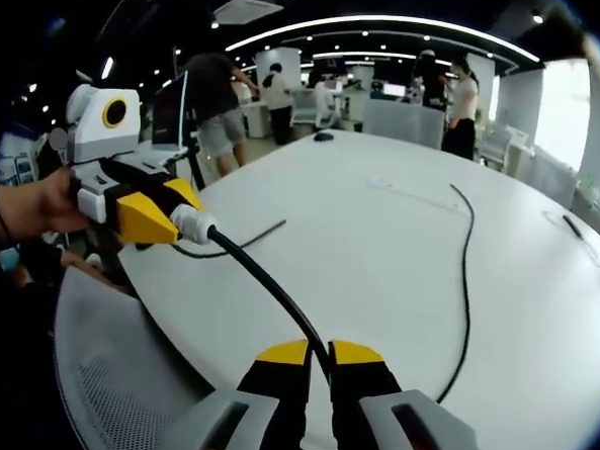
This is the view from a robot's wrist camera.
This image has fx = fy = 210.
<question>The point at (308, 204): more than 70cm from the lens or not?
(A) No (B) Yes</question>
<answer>(A) No</answer>
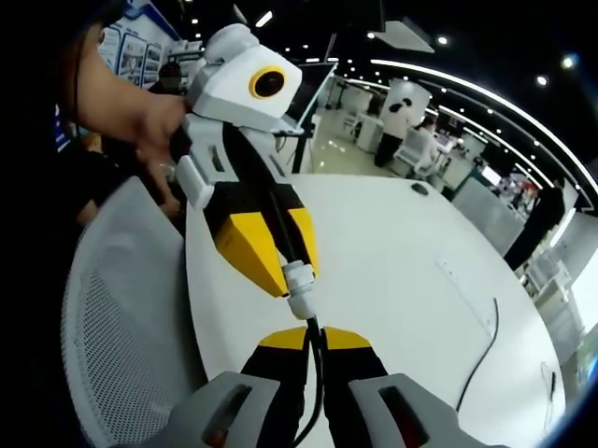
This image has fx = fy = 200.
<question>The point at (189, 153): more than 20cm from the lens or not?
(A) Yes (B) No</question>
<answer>(B) No</answer>
